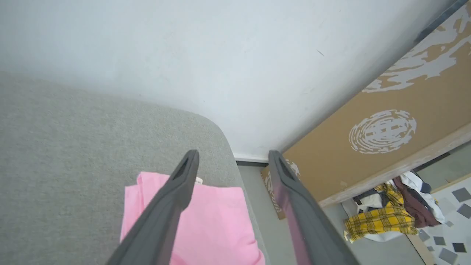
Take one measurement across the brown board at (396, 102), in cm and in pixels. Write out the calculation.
Physical size ≈ 21.9 cm
Opposite edges: (376, 78), (430, 144)
Apparent size = √((430 − 376)² + (144 − 78)²) = 85 px
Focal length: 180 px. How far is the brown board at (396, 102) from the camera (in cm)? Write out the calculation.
Depth = focal length × physical size / apparent size = 180 × 21.9 / 85 = 46.4 cm
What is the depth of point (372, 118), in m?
0.53
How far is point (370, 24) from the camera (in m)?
0.45
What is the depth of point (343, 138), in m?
0.59
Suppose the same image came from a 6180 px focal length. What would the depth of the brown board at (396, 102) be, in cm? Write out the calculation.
Depth = focal length × physical size / apparent size = 6180 × 21.9 / 85 = 1592.3 cm
